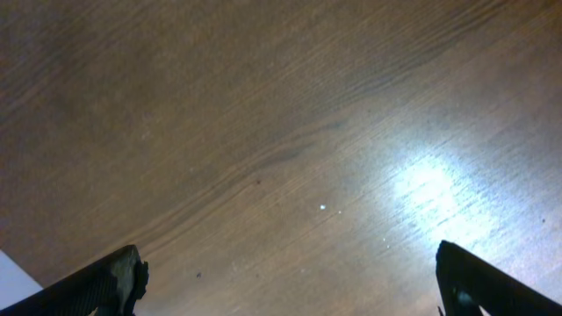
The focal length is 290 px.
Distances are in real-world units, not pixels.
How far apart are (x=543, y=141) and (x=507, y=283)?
31.1cm

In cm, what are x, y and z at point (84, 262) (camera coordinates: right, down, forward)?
(-19.2, 10.4, 28.0)

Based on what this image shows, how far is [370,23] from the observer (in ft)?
0.825

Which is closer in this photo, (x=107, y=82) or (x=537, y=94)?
(x=107, y=82)

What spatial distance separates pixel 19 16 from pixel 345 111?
28.6 centimetres

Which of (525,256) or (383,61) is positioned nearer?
(383,61)

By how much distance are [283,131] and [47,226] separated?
0.243m

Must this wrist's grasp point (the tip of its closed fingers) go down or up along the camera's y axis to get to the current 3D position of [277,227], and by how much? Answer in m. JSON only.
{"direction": "down", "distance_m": 0.037}

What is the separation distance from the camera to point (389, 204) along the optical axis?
0.290 metres

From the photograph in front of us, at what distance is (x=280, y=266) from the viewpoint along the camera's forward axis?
29.7 cm

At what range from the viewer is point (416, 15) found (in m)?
0.252

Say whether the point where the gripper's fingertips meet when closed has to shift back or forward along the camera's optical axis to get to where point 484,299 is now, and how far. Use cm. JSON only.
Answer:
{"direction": "back", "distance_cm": 2.4}

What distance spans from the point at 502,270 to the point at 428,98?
0.220 m

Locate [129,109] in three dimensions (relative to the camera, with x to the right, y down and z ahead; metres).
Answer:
(-0.133, -0.042, 0.253)

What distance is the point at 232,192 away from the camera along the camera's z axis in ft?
0.904

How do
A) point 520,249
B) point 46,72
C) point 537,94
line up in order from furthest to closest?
point 520,249, point 537,94, point 46,72

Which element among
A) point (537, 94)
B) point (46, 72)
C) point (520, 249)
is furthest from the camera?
point (520, 249)

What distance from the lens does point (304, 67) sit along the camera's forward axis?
256 millimetres

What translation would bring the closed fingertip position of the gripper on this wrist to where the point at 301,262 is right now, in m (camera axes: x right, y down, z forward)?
(0.024, 0.076, 0.203)

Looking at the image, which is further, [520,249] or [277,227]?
[520,249]

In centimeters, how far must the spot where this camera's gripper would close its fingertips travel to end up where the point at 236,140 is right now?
18.2

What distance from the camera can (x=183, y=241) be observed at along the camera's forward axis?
28.3cm

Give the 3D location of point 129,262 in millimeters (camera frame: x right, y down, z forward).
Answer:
(-45, 32, 86)

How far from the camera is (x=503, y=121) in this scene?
10.97 inches

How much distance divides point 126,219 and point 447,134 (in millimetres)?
324

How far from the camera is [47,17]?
234mm

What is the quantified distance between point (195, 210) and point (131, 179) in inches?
2.59
